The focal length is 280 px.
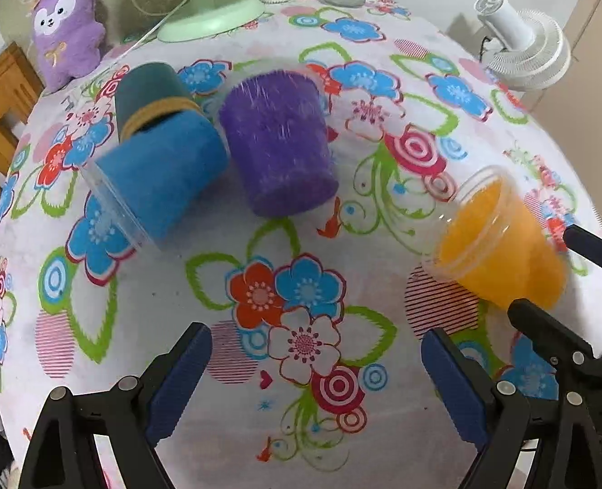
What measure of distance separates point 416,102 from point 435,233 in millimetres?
144

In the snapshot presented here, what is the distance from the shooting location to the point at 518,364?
138 mm

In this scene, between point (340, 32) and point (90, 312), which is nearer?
point (90, 312)

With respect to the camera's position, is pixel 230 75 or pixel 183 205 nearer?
pixel 183 205

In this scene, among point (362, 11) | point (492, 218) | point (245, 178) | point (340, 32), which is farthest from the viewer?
point (362, 11)

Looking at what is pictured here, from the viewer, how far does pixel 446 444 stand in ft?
0.401

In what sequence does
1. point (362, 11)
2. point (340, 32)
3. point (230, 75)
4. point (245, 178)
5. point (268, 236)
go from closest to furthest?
point (245, 178) → point (268, 236) → point (230, 75) → point (340, 32) → point (362, 11)

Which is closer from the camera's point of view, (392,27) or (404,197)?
(404,197)

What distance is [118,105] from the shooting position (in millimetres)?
171

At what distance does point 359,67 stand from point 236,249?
0.231 m

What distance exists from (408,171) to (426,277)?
83mm

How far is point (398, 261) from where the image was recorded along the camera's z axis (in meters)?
0.169

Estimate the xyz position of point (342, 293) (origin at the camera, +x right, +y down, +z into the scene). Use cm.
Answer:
(2.4, 2.9, 16.1)

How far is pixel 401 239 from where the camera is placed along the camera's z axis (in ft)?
0.572

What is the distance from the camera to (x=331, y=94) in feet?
0.749

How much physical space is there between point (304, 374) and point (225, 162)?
137 millimetres

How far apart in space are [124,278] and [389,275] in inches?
6.99

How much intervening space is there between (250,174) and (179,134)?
2.03 inches

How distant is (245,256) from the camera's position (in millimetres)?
171

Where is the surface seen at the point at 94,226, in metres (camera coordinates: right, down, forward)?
(-0.167, -0.015, 0.180)

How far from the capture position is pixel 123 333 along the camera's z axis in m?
0.150

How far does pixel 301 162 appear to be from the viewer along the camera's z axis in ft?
0.446

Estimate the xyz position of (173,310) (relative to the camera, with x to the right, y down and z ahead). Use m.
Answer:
(-0.080, 0.040, 0.157)
